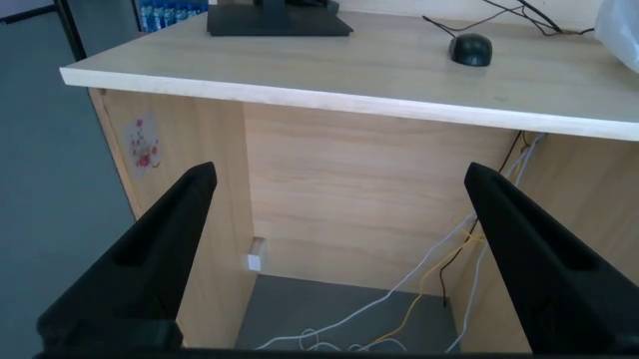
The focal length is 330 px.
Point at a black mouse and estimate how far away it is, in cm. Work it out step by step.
Pixel: (471, 45)
Opposite edges: (449, 46), (492, 52)
Apparent size = sqrt((492 - 449)**2 + (52 - 46)**2) = 43 px
True size ~ 5.4 cm
Distance = focal length * true size / apparent size = 330 * 5.4 / 43 = 41.4 cm
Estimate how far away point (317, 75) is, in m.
0.36
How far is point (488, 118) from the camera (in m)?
0.32
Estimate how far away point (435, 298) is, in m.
1.14
